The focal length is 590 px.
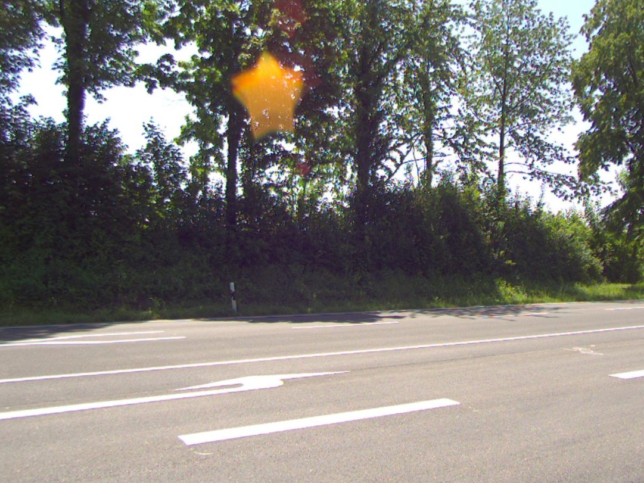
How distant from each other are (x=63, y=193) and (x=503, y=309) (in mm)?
13841

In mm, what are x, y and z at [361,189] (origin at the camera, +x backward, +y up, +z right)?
(-26306, 2239, 1746)

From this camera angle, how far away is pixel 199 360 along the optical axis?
8.17 metres

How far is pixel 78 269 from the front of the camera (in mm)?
17570

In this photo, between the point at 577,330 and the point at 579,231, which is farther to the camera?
the point at 579,231

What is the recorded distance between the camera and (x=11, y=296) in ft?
52.5

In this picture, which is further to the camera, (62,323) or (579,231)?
(579,231)

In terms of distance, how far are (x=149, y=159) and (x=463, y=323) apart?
12961 millimetres

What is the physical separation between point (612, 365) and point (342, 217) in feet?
55.3

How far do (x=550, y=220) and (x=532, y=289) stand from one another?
7640 millimetres

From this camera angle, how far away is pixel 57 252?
18.0 metres

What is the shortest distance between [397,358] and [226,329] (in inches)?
165

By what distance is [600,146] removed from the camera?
34.2m

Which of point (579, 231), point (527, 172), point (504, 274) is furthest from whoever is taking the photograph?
point (579, 231)

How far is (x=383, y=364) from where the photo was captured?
8147mm

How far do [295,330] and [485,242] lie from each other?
20312 millimetres

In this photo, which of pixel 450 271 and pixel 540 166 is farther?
pixel 540 166

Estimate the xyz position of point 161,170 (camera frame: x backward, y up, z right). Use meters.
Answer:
(-20.61, 2.41, -5.67)

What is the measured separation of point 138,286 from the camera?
1827cm

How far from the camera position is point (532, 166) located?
32426 millimetres

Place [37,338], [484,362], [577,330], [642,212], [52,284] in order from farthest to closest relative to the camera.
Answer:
1. [642,212]
2. [52,284]
3. [577,330]
4. [37,338]
5. [484,362]

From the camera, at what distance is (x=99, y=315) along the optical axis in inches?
579

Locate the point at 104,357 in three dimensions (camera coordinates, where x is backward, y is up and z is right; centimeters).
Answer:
(-813, -157, -306)
